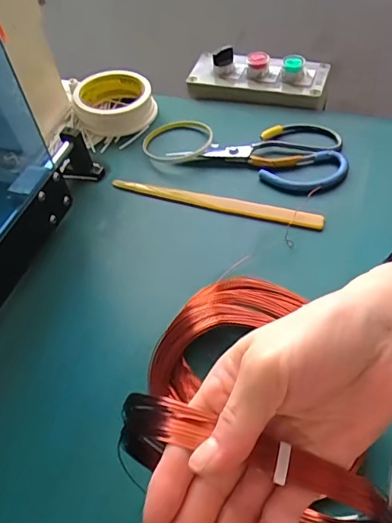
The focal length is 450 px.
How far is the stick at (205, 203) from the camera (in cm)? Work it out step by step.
Edges: (112, 182), (324, 224)
Physical size: about 22.2 cm
Apparent size = sqrt((324 - 112)^2 + (224 - 182)^2) = 216 px
Distance from the camera = focal length * physical size / apparent size = 450 * 22.2 / 216 = 46.2 cm
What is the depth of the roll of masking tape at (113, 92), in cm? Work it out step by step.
Edges: (72, 103), (155, 103)
Physical size: about 10.3 cm
Apparent size = 155 - 72 = 83 px
Distance from the camera = focal length * physical size / apparent size = 450 * 10.3 / 83 = 55.8 cm
